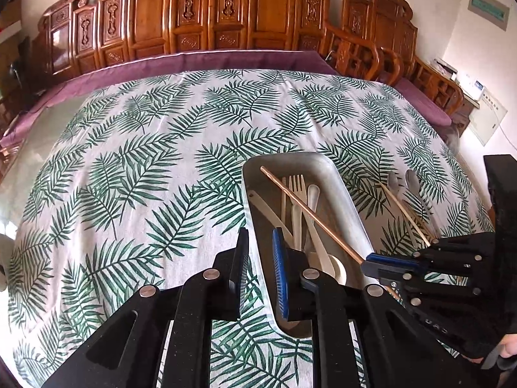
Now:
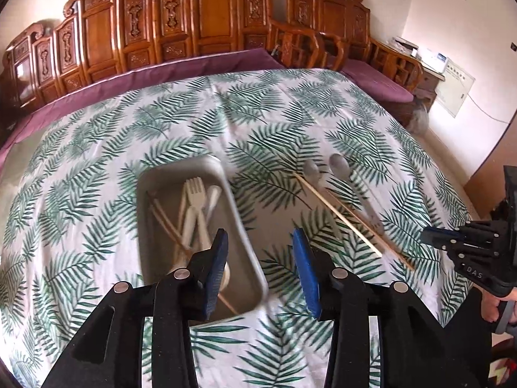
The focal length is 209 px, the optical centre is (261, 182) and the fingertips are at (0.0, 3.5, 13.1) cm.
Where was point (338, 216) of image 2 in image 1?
[414, 227]
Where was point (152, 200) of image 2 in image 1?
[248, 192]
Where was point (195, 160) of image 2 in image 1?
[300, 156]
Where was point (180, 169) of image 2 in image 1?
[283, 163]
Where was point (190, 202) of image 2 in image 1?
[293, 200]
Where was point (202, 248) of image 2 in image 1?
[317, 249]
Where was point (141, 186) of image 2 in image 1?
[246, 174]
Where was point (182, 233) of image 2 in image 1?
[292, 232]
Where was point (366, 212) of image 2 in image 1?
[433, 226]
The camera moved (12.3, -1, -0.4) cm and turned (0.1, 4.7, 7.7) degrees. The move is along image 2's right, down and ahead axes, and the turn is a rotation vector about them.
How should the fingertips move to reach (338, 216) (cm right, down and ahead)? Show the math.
In image 1: (414, 227)
Lens distortion: too large to triangulate
Estimated depth ≈ 30.2 cm
Right of the camera ≈ 11.8 cm
Down from the camera ≈ 5.2 cm
Offset = (right, down, depth) − fingertips = (11.8, 5.2, 30.2) − (0.0, 3.5, 13.1) = (11.8, 1.7, 17.1) cm
Would the fingertips close on that exact spot? no
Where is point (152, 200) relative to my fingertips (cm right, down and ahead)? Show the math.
In image 1: (248, 192)
Lens distortion: too large to triangulate
Estimated depth ≈ 27.7 cm
Right of the camera ≈ -16.0 cm
Down from the camera ≈ 2.7 cm
Offset = (right, down, depth) − fingertips = (-16.0, 2.7, 27.7) − (0.0, 3.5, 13.1) = (-16.0, -0.8, 14.6) cm
Would the fingertips close on that exact spot? no
